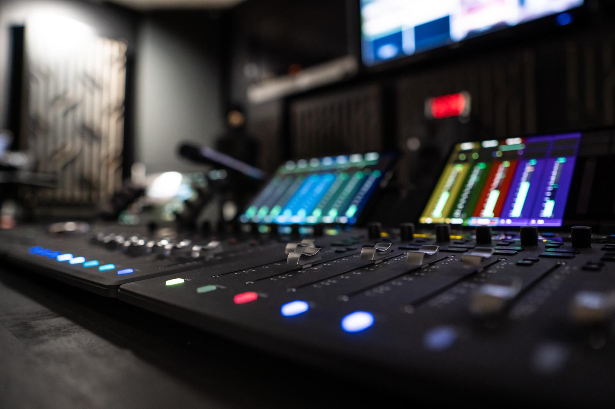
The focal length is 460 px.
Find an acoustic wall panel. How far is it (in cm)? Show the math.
Position in the image: (75, 109)
Edge pixels: (66, 19), (84, 203)
Size in the image = sqrt((84 - 66)^2 + (203 - 19)^2) = 185 px
True size ≈ 108.1 cm
Distance = focal length * true size / size in the image = 460 * 108.1 / 185 = 268.8 cm
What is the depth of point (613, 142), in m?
0.58
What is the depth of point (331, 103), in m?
1.43
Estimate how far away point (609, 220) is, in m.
0.53
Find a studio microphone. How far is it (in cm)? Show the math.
Position in the image: (219, 160)
Edge pixels: (179, 147), (266, 175)
Size in the image = sqrt((266 - 179)^2 + (175 - 147)^2) = 91 px
True size ≈ 19.2 cm
Distance = focal length * true size / size in the image = 460 * 19.2 / 91 = 97.1 cm
